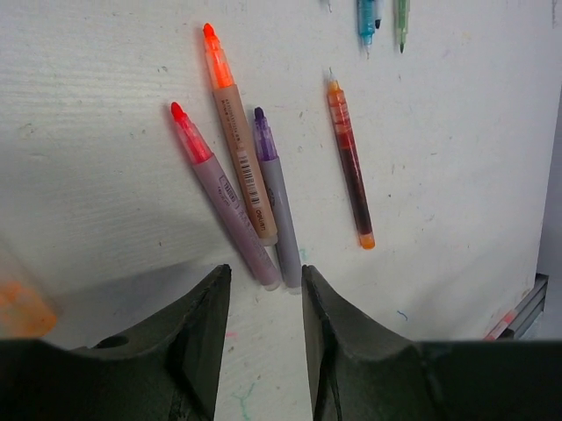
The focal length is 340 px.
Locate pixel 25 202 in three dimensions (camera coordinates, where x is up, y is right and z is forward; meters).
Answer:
(0.004, -0.089, 0.115)

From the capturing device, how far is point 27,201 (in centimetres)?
11.5

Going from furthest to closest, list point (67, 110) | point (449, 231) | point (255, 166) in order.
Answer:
point (449, 231) → point (255, 166) → point (67, 110)

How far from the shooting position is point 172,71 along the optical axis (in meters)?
0.14

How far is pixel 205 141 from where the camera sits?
15.5 centimetres

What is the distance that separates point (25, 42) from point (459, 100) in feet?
1.04

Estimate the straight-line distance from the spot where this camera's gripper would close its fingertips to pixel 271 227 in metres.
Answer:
0.03

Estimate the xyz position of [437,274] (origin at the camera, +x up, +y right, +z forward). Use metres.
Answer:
(-0.060, 0.149, 0.336)

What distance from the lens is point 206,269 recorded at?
0.543ft

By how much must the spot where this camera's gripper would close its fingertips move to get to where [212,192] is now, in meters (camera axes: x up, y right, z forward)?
(0.034, -0.025, 0.006)

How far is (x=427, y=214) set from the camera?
303 mm

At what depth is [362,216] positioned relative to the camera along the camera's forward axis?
229 mm

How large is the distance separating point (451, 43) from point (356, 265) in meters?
0.20

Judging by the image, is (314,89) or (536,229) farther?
(536,229)

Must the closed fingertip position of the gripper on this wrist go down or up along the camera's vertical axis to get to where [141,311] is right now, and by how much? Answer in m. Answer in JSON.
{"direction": "down", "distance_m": 0.018}

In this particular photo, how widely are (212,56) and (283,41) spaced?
1.80 inches

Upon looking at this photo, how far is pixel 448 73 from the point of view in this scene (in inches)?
11.35

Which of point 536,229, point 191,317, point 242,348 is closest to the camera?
point 191,317

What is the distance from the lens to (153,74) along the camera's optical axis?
136mm

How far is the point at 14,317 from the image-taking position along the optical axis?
0.380 ft

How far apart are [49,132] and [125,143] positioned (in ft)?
0.08

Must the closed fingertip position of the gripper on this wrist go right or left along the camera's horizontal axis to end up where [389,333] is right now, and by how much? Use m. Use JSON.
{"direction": "right", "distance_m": 0.032}

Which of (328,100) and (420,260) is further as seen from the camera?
(420,260)

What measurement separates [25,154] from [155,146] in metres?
0.04

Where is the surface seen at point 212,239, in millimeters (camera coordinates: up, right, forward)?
(-13, -36, 165)

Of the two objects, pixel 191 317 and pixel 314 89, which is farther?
pixel 314 89

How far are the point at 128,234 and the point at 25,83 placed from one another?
62 millimetres
